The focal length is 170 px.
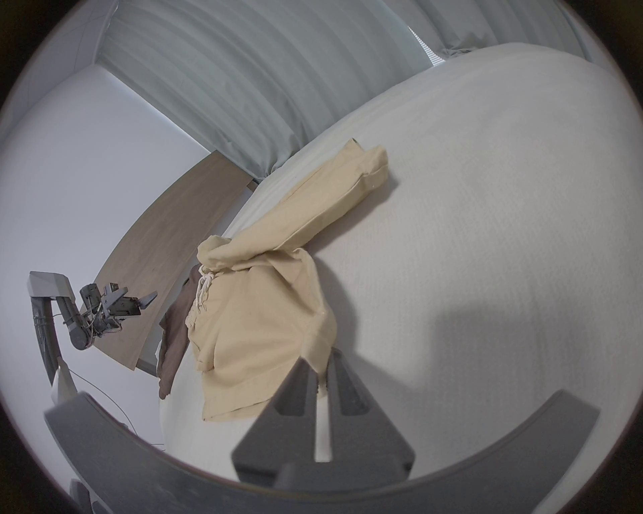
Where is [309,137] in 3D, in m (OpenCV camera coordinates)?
(-0.074, -0.782, 1.000)

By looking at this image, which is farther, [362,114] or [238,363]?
[362,114]

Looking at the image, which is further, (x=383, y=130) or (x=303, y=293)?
(x=383, y=130)

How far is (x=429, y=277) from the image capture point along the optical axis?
0.259 ft

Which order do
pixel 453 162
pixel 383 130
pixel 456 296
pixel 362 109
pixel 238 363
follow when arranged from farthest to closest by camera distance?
1. pixel 362 109
2. pixel 383 130
3. pixel 238 363
4. pixel 453 162
5. pixel 456 296

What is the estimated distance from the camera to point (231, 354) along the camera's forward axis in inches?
5.41

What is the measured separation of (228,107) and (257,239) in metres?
1.340

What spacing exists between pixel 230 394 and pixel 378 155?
0.746 ft

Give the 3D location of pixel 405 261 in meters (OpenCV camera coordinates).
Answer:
(0.049, 0.002, 0.094)

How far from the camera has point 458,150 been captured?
4.19 inches

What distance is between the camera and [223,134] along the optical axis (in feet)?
3.410

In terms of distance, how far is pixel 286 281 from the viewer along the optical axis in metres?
0.155

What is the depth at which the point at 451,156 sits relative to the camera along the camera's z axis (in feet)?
0.356

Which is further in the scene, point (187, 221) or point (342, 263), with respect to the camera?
point (187, 221)

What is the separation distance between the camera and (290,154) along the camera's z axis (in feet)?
3.557

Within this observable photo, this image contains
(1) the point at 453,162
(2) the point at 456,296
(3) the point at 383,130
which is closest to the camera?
(2) the point at 456,296

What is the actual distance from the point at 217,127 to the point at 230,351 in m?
1.510

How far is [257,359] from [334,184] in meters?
0.148

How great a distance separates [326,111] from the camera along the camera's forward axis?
2.789 feet

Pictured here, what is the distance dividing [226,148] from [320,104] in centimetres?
79.2

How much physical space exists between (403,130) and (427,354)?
271 mm

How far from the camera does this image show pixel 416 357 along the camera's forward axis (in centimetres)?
6.3

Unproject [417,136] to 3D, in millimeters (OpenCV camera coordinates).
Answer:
(114, -143, 164)
